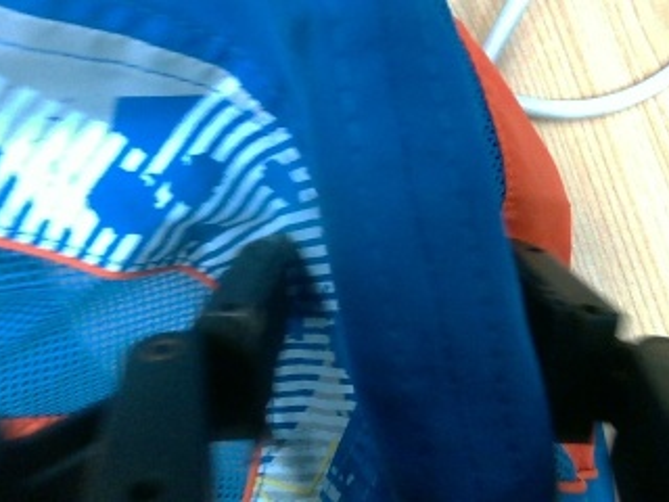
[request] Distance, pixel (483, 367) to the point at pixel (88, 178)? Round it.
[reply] 4 inches
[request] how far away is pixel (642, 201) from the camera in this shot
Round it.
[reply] 6 inches
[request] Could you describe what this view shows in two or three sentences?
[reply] A blue fabric item with white stripes, mesh and reddish-orange trim fills most of the view. Dark gripper fingers reach in from the bottom on either side of a thick blue band of the fabric. Behind it, a pale cable lies on a light wood-grain surface.
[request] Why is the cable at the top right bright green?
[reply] It isn't green; it's a pale whitish grey.
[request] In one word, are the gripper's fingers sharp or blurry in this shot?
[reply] Blurry
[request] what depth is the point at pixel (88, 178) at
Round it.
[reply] 4 inches
